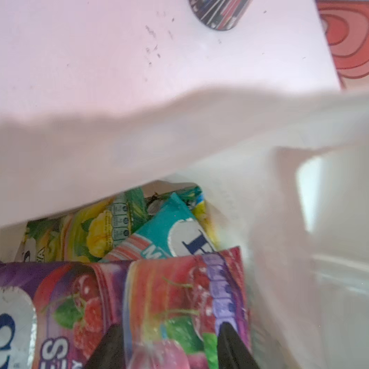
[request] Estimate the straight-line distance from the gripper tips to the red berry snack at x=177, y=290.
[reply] It measures 2.9 centimetres.
